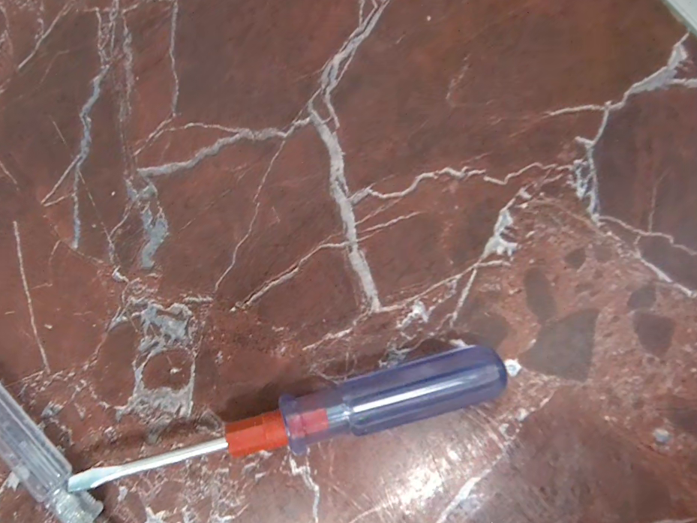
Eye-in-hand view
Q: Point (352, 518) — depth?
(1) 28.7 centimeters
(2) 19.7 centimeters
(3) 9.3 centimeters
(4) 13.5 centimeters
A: (2)
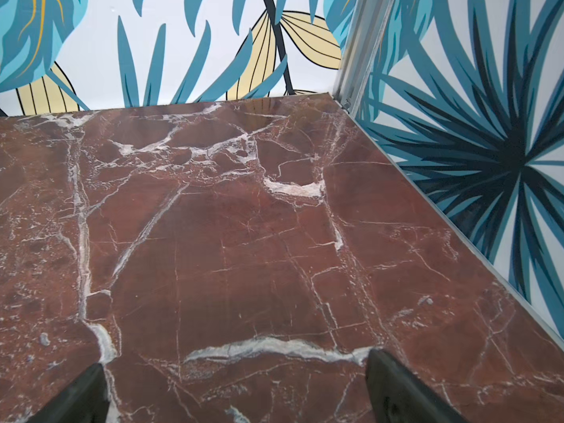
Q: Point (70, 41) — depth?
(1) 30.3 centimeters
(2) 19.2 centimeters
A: (1)
